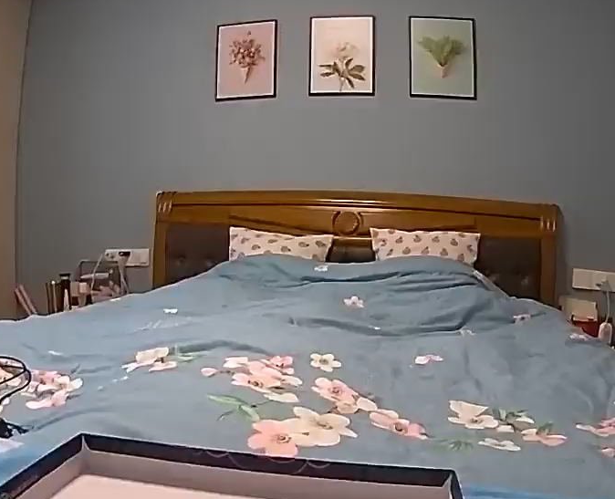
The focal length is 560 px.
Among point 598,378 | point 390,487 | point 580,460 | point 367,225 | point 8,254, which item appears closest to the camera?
point 390,487

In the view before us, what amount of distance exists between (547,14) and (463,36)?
16.82 inches

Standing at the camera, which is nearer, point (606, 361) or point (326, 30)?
point (606, 361)

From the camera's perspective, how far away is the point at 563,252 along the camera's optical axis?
7.522ft

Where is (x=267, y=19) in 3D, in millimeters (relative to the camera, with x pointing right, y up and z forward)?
(-182, 1117, 2541)

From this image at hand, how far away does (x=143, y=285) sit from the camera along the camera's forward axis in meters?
2.658

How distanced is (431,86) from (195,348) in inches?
71.75

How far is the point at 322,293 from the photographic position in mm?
1923

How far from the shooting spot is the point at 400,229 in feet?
7.625

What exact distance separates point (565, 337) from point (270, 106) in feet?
5.501

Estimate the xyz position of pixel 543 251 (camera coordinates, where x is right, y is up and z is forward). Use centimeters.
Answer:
(98.6, 2.2, 221.9)

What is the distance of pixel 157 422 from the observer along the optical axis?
25.48 inches

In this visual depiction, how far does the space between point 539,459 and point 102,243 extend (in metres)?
2.516

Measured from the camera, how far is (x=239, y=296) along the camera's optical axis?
6.069 feet

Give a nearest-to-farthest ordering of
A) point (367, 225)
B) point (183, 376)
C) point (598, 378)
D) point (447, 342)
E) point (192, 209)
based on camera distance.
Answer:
point (183, 376) → point (598, 378) → point (447, 342) → point (367, 225) → point (192, 209)

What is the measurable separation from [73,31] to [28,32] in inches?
13.39

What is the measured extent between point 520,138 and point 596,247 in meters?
0.582

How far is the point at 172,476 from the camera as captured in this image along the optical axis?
0.393 metres

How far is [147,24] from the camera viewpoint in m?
2.671

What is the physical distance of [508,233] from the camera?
2.244 meters

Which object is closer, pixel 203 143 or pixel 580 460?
pixel 580 460

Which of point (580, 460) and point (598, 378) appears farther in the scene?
point (598, 378)

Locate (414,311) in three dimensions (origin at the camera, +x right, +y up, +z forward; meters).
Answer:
(0.342, -0.193, 1.764)
